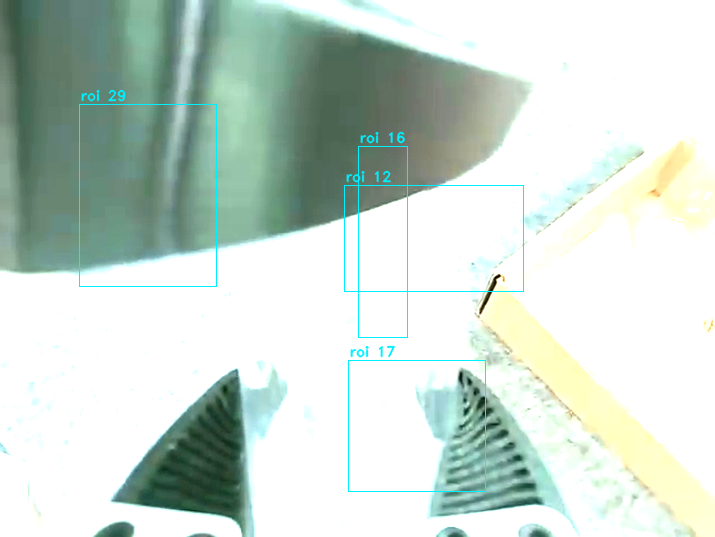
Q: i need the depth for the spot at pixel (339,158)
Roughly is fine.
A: ~4 inches
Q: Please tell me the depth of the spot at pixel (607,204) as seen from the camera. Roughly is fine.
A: ~11 inches
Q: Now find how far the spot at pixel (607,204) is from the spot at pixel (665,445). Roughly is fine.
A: ~5 inches
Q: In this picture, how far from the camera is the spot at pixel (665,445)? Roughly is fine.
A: ~8 inches
